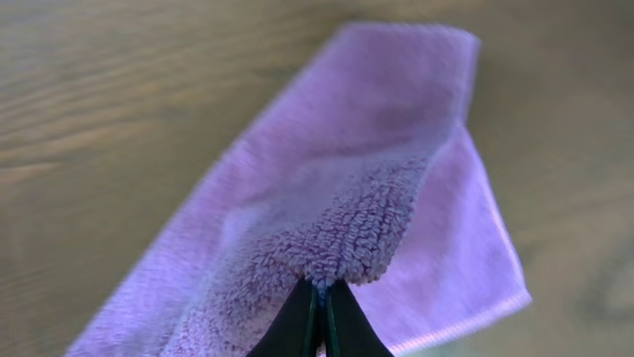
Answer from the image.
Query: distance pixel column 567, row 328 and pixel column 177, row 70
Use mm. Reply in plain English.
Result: Pixel column 567, row 328 and pixel column 177, row 70 sit about 316mm from each other.
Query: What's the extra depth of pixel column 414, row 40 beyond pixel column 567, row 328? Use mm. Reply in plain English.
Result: The camera's distance to pixel column 414, row 40 is greater than its distance to pixel column 567, row 328 by 46mm.
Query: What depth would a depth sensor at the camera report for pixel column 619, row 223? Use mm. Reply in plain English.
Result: The distance from the camera to pixel column 619, row 223 is 201mm.
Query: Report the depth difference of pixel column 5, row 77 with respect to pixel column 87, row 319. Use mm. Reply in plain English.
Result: The range offset of pixel column 5, row 77 beyond pixel column 87, row 319 is 47mm.
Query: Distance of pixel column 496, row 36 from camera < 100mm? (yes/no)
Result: no
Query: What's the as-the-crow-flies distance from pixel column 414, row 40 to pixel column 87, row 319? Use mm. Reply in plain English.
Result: Going straight from pixel column 414, row 40 to pixel column 87, row 319 covers 298mm.
